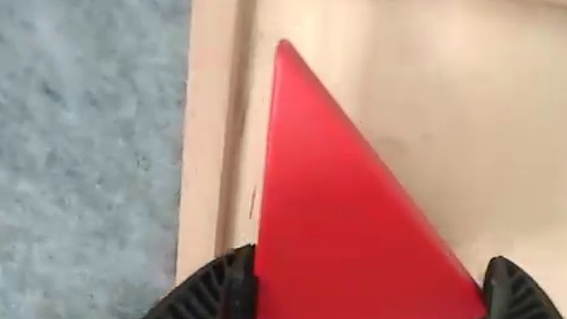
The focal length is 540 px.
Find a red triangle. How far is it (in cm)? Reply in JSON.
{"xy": [362, 285], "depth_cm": 11.6}
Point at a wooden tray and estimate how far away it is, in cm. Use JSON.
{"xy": [526, 83], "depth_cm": 13.0}
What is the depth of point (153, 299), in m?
0.160
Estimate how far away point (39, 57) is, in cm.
14.2
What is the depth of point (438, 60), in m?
0.130
